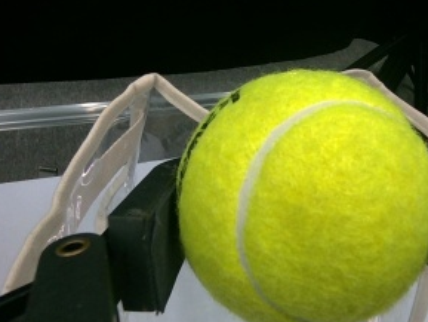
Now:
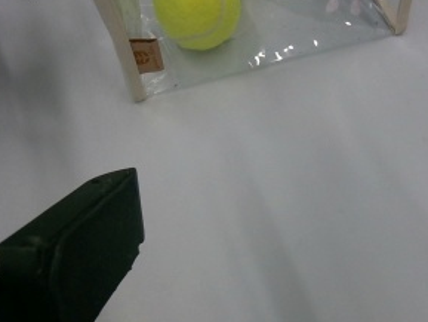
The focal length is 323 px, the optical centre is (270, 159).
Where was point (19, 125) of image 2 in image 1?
out of view
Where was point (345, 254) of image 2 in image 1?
out of view
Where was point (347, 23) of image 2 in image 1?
out of view
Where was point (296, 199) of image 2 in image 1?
out of view
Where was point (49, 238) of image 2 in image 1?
on the gripper
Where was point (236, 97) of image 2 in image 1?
out of view
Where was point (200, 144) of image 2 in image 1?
out of view
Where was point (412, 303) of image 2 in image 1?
out of view
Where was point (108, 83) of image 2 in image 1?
out of view
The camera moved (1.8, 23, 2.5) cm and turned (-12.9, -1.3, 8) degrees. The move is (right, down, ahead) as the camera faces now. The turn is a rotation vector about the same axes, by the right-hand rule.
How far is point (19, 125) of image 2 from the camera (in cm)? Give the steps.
Same point in image 1: out of view, so can't triangulate
Estimated depth ≈ 24.0 cm
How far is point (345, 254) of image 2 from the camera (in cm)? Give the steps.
Same point in image 1: out of view, so can't triangulate
Estimated depth ≈ 22.1 cm
